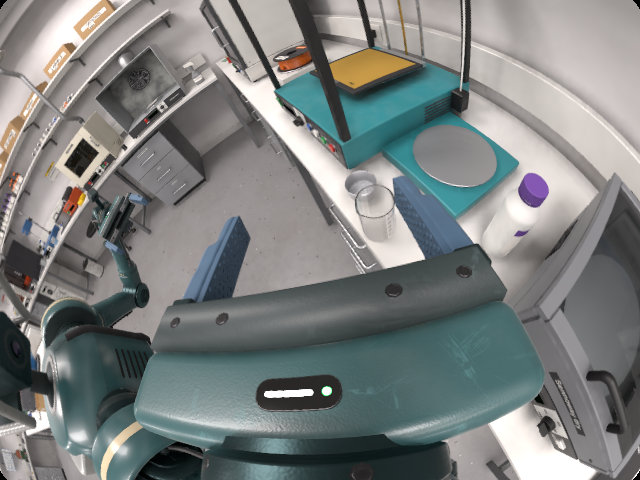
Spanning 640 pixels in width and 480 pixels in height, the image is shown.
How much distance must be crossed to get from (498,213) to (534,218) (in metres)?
0.069

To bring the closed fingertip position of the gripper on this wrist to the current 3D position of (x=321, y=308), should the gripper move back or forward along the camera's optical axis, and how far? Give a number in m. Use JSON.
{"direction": "back", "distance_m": 0.091}

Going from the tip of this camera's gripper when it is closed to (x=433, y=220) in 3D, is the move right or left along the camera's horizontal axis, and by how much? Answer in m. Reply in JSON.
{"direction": "right", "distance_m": 0.052}

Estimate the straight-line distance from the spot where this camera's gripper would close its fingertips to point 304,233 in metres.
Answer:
1.413

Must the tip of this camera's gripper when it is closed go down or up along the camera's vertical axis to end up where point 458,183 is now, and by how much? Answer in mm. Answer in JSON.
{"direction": "up", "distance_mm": 98}

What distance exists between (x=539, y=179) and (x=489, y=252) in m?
0.186

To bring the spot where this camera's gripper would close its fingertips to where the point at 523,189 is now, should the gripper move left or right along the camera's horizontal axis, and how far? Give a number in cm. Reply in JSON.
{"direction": "right", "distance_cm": 28.0}

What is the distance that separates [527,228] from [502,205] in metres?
0.056

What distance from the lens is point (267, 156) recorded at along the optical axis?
2054 mm

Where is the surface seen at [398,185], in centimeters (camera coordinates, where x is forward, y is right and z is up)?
(12.9, 4.5, 3.1)

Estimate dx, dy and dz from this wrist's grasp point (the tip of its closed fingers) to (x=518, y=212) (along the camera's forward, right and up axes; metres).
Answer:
(0.108, 0.290, 0.020)

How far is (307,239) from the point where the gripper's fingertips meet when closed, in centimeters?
138.4

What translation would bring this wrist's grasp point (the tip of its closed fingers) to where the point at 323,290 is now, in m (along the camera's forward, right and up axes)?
(-0.086, 0.003, -0.034)

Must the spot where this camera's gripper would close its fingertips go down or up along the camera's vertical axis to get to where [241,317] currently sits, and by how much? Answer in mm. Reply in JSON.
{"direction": "down", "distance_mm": 43}

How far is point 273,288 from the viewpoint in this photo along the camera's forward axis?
4.756ft

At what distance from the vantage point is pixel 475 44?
1.387ft

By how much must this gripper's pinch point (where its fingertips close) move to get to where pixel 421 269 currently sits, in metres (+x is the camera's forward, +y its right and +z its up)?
(-0.090, 0.030, -0.028)

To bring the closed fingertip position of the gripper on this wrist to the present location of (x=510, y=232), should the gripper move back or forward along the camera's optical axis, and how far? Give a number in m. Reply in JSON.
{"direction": "forward", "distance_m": 0.141}

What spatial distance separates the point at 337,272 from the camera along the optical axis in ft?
4.509

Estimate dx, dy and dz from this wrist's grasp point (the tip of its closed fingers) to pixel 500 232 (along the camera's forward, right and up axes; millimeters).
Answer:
(164, 301, -8)
